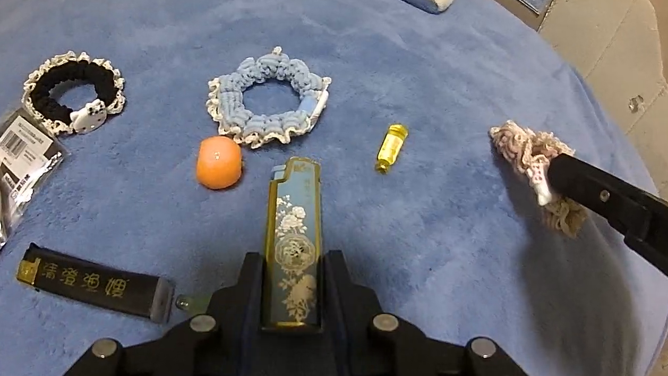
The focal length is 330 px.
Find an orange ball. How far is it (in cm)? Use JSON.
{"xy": [218, 162], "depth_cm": 13.8}
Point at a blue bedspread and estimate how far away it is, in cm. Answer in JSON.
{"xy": [448, 239], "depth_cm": 14.2}
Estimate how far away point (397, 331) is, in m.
0.071
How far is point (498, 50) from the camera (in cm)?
24.5
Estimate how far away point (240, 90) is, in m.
0.177
